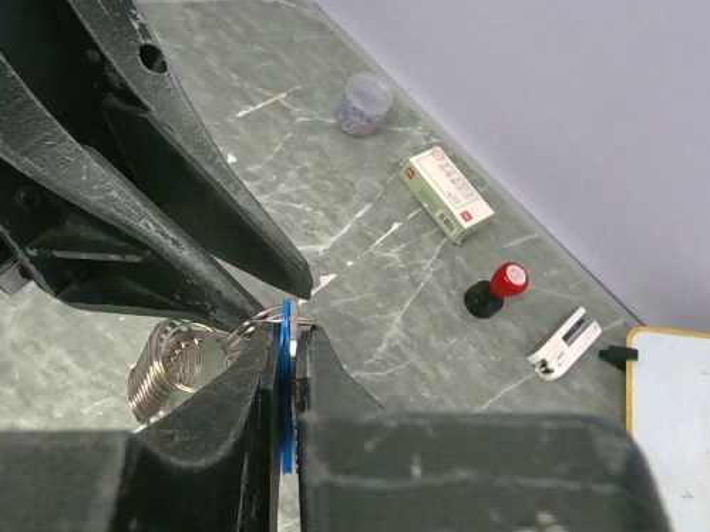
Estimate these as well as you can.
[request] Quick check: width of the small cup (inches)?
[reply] roughly 2.2 inches
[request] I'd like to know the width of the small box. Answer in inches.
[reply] roughly 2.5 inches
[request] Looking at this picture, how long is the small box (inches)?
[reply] roughly 4.5 inches
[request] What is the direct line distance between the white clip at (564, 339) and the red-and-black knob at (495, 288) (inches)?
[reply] roughly 4.2 inches
